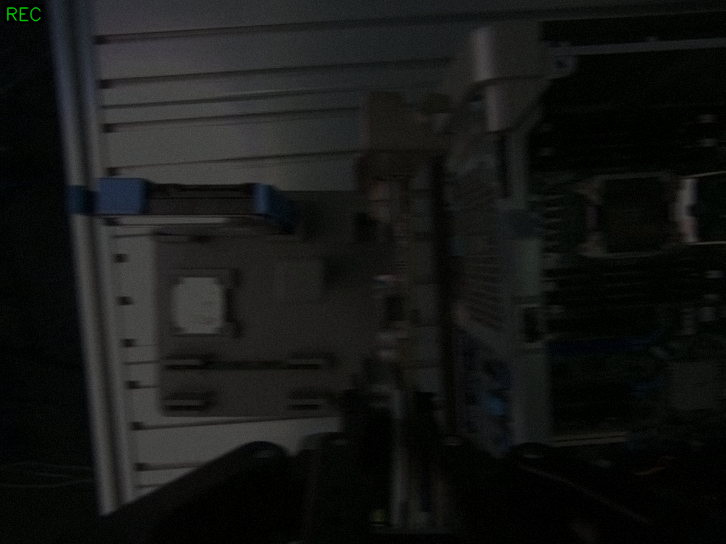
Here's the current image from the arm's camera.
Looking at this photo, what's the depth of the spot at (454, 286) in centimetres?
39.8 cm
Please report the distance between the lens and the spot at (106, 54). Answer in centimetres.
40.8 cm
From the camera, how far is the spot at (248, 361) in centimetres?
41.3 cm
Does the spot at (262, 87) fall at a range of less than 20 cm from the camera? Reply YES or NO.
NO
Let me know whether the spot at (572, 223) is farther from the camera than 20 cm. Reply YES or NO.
YES
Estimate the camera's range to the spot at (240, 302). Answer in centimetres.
41.0 cm
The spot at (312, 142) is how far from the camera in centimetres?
41.1 cm
